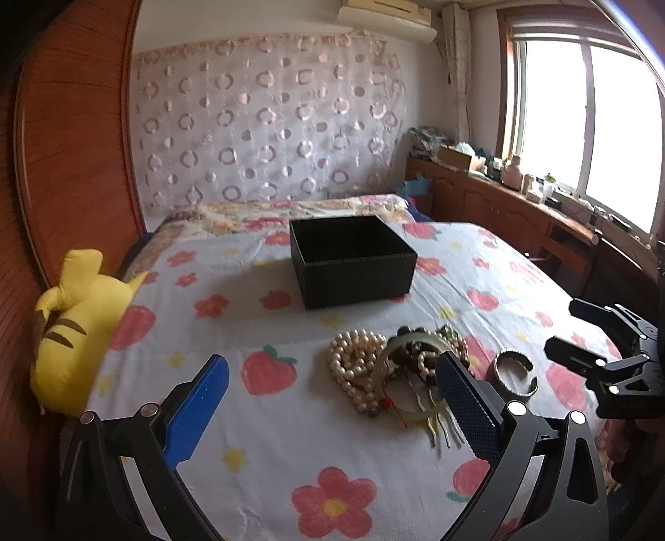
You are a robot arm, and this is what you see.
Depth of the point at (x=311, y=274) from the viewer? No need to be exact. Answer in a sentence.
The point at (x=311, y=274) sits 248 millimetres from the camera.
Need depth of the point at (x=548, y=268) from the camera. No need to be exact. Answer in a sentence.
The point at (x=548, y=268) sits 988 millimetres from the camera.
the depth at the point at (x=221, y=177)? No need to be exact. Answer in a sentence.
Measured from the camera, the point at (x=221, y=177) is 1822 millimetres away.
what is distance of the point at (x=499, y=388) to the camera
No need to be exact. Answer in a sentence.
The camera sees the point at (x=499, y=388) at a depth of 183 millimetres.
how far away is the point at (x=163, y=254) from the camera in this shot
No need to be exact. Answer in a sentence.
The image puts the point at (x=163, y=254) at a depth of 377 millimetres.
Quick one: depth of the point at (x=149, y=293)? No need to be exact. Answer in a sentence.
The estimated depth of the point at (x=149, y=293) from the camera is 287 millimetres.
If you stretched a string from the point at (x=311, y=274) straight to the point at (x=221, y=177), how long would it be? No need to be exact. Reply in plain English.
Straight-line distance, the point at (x=311, y=274) to the point at (x=221, y=177): 1995 millimetres.
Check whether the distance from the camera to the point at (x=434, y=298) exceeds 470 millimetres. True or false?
false
